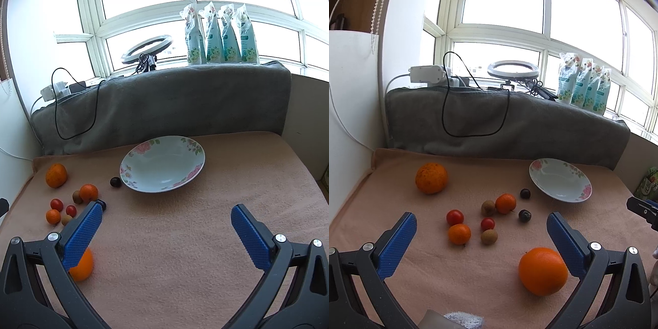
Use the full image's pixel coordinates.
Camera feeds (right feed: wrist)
[request] How far back from the lens is the flowered plate at pixel 560,180?
a) 39.9 centimetres
b) 86.7 centimetres
[reply] a) 39.9 centimetres
[request] Depth-wise, the big orange at pixel 542,271 or the spot at 423,146: which comes first?
a) the spot at 423,146
b) the big orange at pixel 542,271
[reply] b) the big orange at pixel 542,271
[request] Is the camera closer to the spot at 476,157 than to the peach cloth at pixel 439,278?
a) Yes
b) No
[reply] b) No
[request] What depth does the camera see the spot at 445,249 at?
a) 21.1 centimetres
b) 38.9 centimetres
[reply] a) 21.1 centimetres
